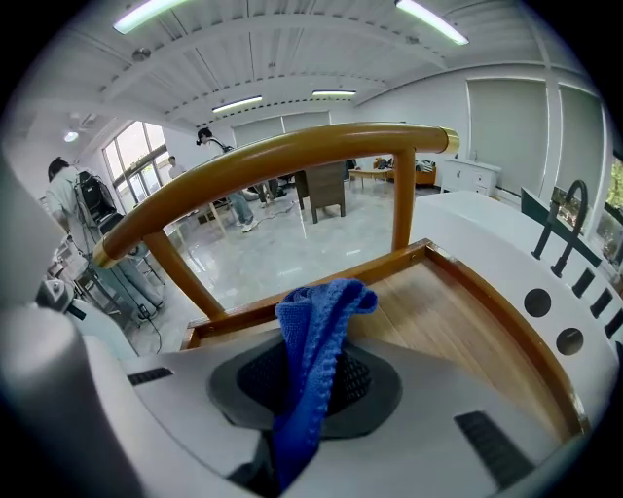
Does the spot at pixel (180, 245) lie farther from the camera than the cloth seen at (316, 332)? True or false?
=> True
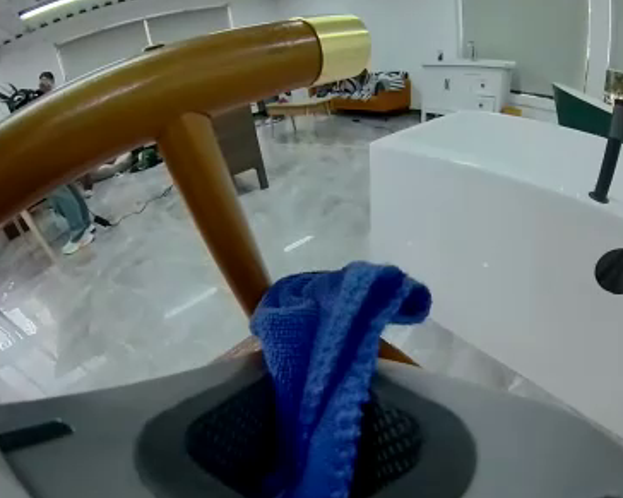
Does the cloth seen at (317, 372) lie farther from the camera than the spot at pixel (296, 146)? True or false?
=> False
